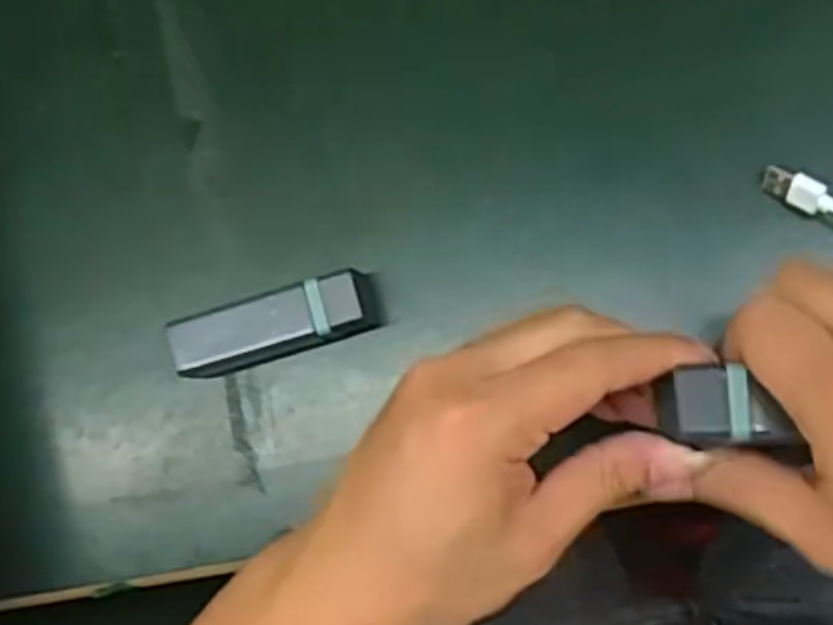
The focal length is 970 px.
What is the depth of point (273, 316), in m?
0.425
